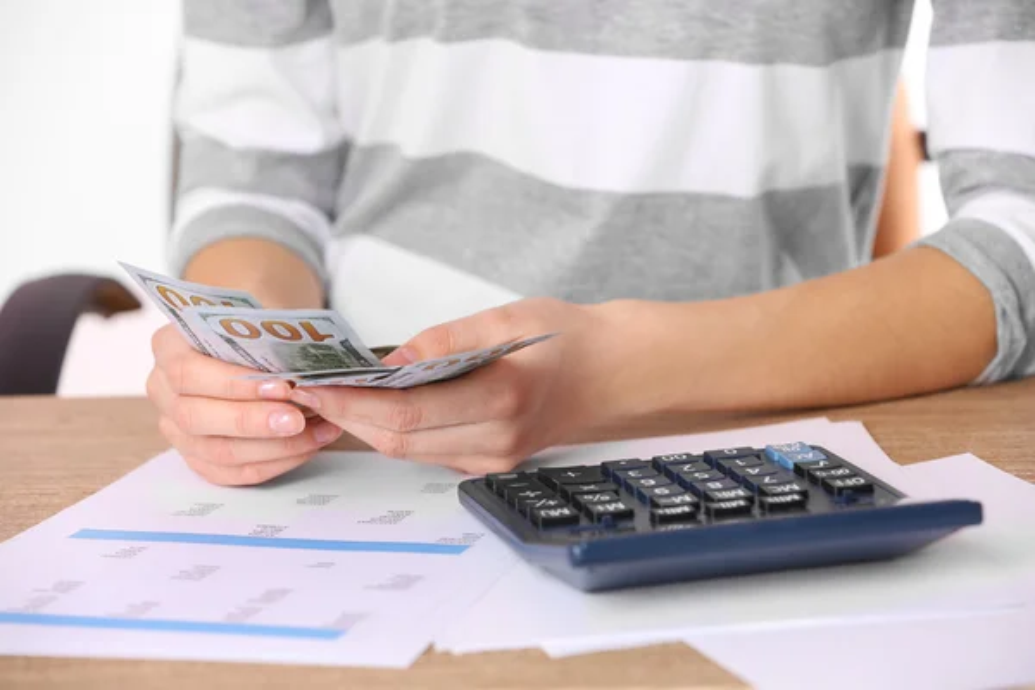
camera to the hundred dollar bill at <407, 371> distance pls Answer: 73 cm
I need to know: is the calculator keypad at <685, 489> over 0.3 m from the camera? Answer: Yep
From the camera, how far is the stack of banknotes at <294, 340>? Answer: 74 cm
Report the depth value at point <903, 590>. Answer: 64 cm
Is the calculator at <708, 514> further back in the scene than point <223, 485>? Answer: Nope
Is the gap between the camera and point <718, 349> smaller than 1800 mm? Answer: Yep
